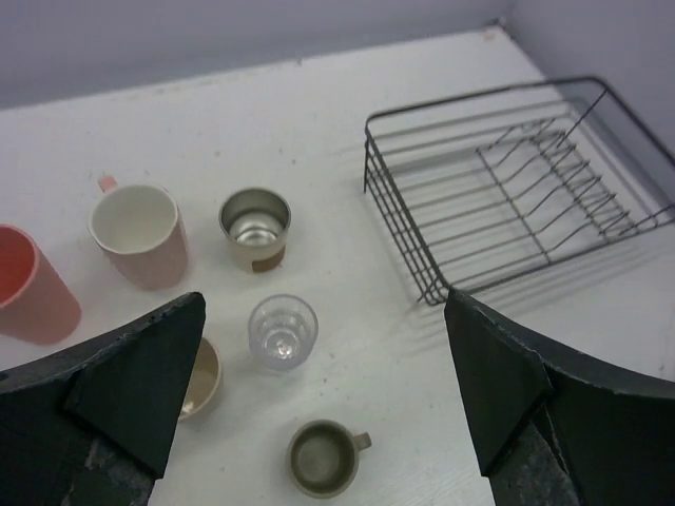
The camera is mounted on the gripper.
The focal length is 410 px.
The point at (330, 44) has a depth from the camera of 721 mm.
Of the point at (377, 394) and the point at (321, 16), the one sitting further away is the point at (321, 16).
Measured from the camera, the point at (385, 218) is 566 mm away.
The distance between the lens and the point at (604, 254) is 601 mm.
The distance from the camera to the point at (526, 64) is 786 mm.
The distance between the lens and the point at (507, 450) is 103 mm.
